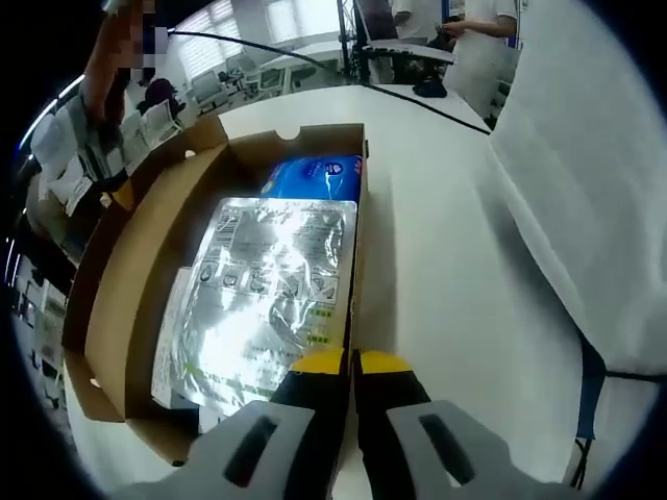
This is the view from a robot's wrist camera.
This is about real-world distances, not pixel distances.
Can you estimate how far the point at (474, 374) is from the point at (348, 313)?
12.7 cm
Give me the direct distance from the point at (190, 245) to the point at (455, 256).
25.1 cm
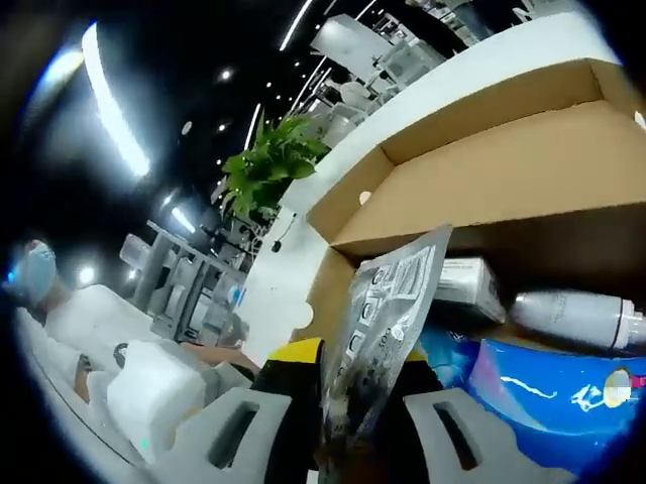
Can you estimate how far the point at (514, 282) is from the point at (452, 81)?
53.1 cm
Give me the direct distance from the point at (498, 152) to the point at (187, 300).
255.1 cm
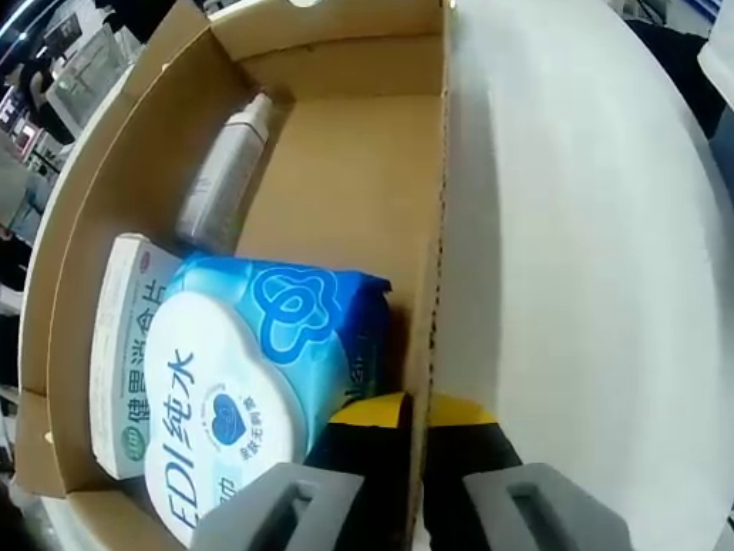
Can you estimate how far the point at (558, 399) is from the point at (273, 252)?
16.3 cm
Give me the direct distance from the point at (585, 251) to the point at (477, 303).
6.6 cm
